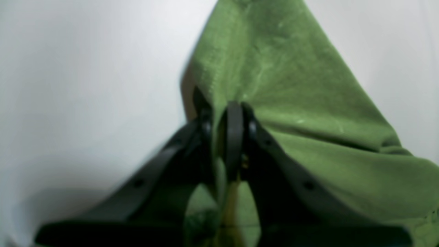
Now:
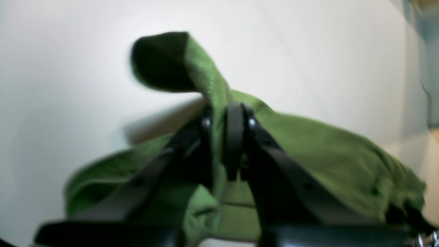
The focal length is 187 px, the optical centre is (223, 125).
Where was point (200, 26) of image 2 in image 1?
out of view
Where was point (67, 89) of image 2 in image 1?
[118, 40]
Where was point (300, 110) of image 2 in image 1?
[427, 129]
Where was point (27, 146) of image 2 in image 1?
[48, 136]
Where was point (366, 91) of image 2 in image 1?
out of view
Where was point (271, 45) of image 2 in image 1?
[427, 19]
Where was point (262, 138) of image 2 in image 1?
on the gripper
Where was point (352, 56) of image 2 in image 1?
out of view
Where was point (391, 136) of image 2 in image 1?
out of view
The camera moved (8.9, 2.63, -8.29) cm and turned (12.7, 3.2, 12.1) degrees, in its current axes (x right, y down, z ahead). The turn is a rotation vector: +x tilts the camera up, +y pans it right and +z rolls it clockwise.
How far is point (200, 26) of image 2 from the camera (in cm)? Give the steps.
Match in image 1: out of view, so can't triangulate
Estimated depth ≈ 24.9 cm
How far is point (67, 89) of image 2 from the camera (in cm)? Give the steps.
Match in image 1: (118, 40)
Lens distortion: small
Corrected for the turn = (118, 40) rotated by (-12.7, -3.2, -12.1) degrees = (100, 107)
Disparity in x = 100 - 67 = 33 px
Pixels from centre = 100 - 223 = -123 px
Depth = (focal length × move right - pixels from centre × move ahead) / disparity = (187 × 8.9 - (-123) × (-8.29)) / 33 = (1664.3 - 1019.67) / 33 = 644.63 / 33 = 19.5 cm
